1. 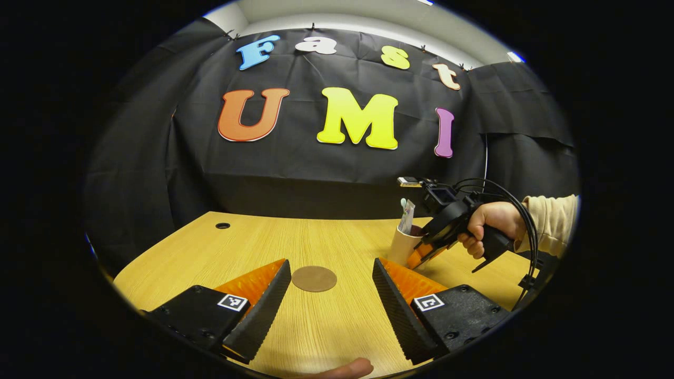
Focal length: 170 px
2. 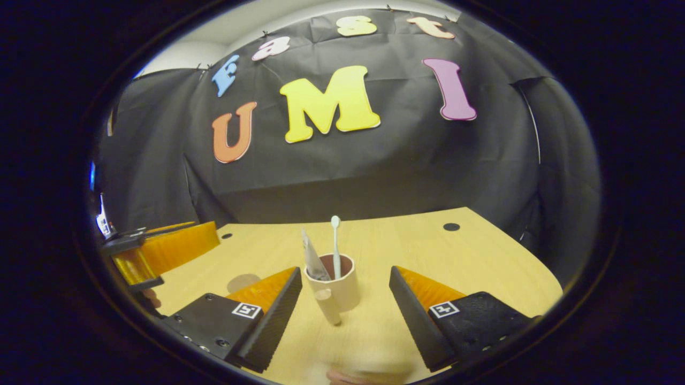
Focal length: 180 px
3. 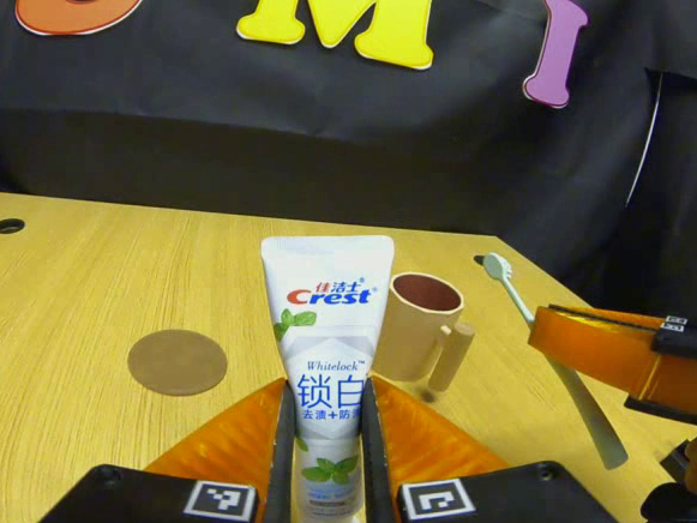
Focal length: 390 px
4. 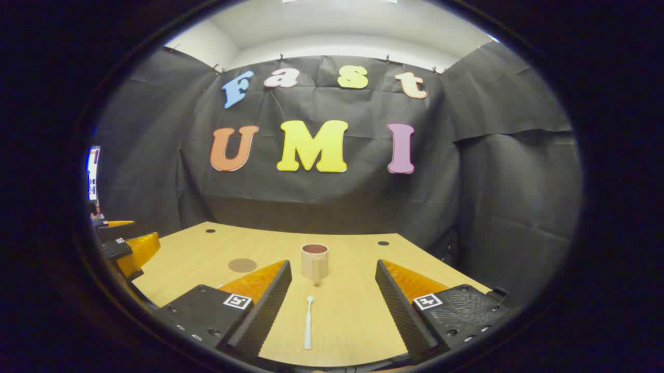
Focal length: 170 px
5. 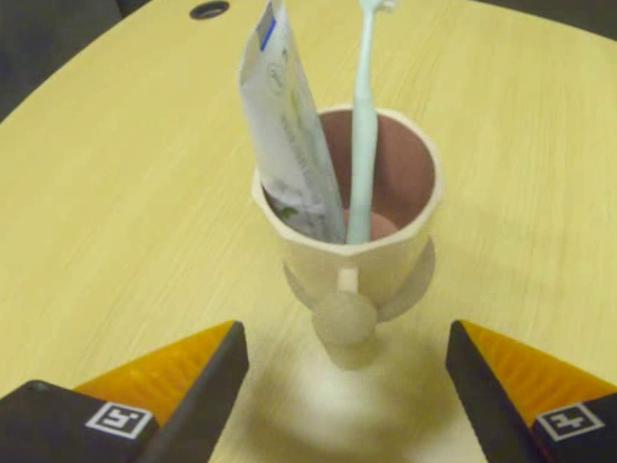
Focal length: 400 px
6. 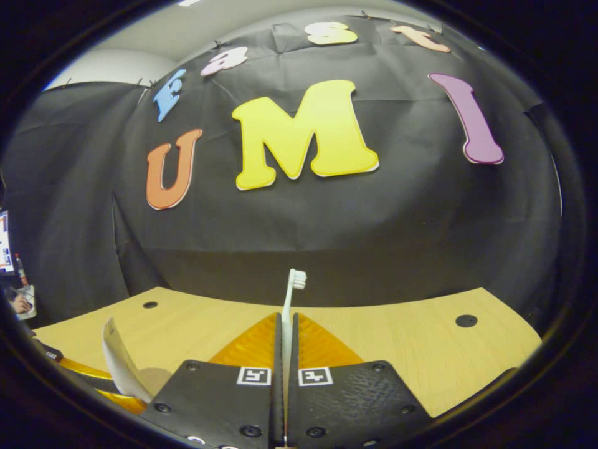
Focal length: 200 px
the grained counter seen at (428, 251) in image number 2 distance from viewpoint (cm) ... 34.1
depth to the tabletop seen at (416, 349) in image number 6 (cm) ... 22.5
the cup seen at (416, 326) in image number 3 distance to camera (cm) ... 31.8
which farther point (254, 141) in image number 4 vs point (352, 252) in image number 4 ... point (254, 141) in image number 4
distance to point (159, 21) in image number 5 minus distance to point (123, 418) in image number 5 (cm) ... 37.7
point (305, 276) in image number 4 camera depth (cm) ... 40.4
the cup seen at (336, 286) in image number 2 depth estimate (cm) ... 19.4
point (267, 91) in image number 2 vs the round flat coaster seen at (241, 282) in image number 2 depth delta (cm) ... 26.6
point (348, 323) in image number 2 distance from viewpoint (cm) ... 19.4
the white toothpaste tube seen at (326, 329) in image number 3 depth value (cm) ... 12.7
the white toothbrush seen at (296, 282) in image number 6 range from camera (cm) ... 19.0
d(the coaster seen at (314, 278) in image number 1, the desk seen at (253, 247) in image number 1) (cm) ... 18.8
